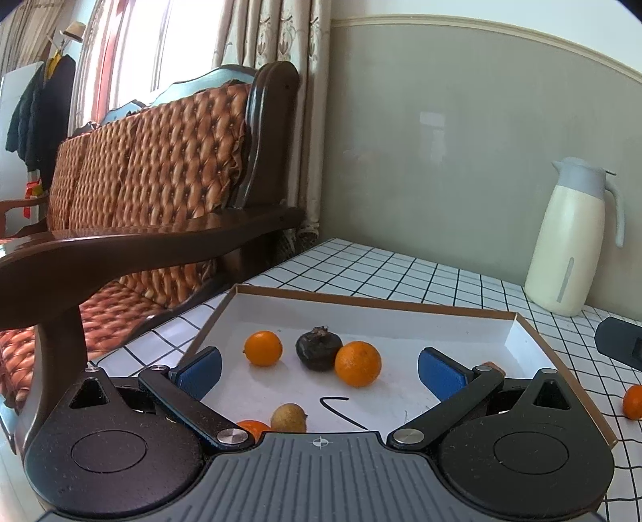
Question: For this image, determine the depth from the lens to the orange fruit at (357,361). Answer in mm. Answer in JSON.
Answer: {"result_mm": 236}

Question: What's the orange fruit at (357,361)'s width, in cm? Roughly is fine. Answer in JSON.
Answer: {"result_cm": 4}

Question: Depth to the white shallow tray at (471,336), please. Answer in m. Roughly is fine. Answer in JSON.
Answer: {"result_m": 0.31}

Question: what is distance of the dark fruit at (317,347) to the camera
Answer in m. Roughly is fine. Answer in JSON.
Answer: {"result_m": 0.26}

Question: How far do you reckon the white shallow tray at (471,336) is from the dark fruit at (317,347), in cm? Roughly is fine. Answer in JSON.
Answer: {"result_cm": 18}

